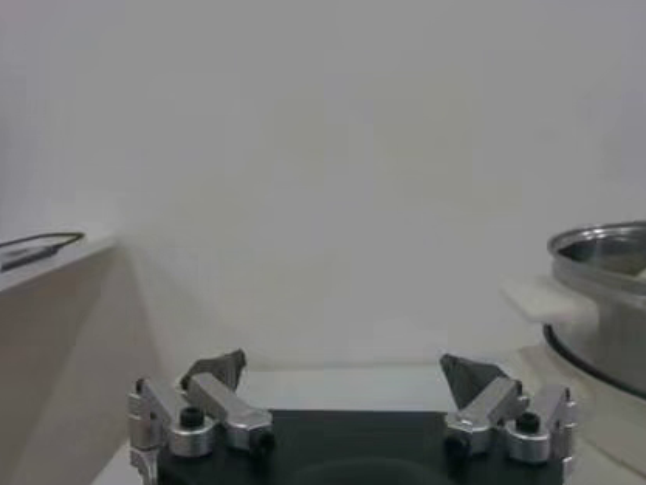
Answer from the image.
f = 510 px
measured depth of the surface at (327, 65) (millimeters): 664
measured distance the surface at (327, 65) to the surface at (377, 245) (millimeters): 247
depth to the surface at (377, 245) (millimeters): 698
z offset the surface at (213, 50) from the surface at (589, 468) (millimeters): 319
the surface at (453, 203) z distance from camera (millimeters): 683
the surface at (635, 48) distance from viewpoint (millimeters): 636
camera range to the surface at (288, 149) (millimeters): 685
